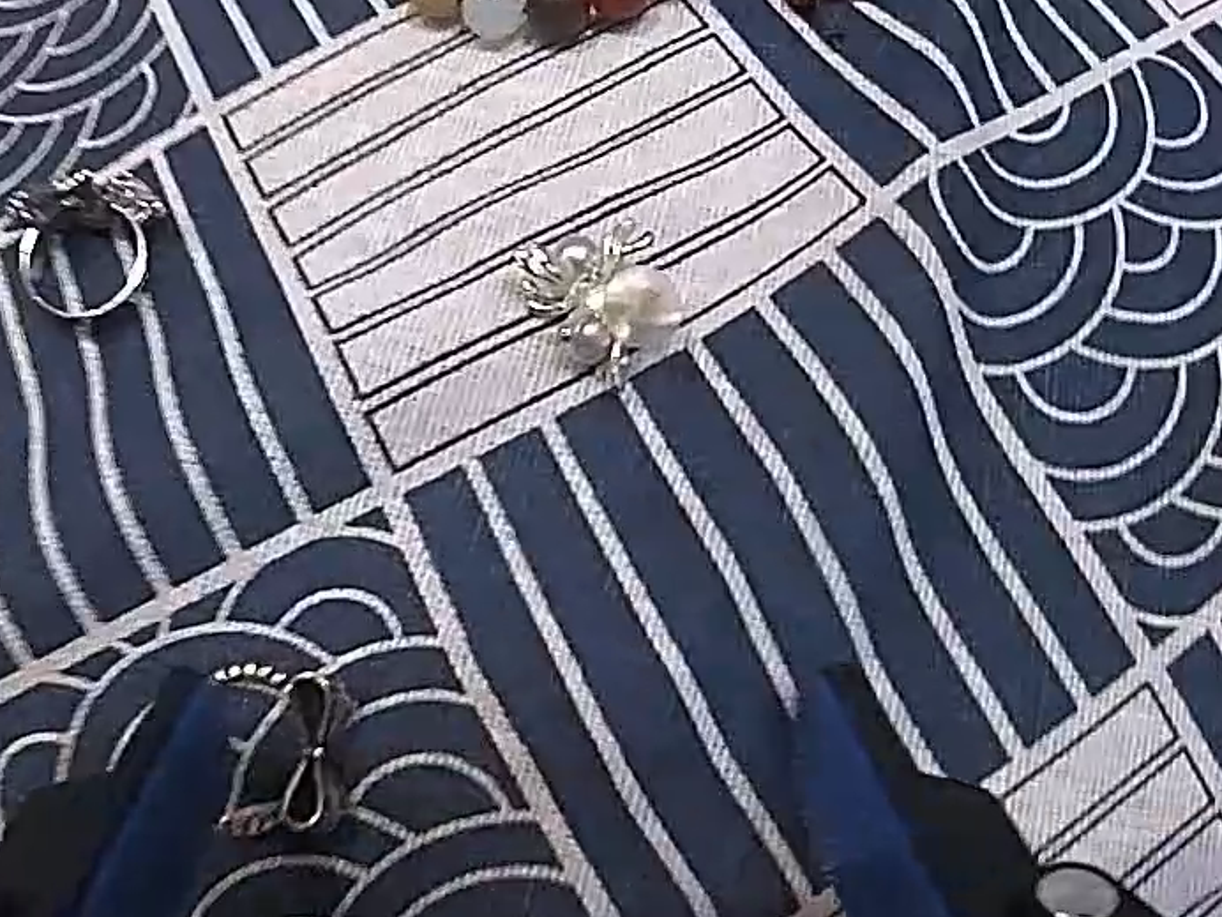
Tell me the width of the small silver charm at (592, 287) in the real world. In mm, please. About 17 mm
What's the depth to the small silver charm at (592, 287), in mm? About 145 mm
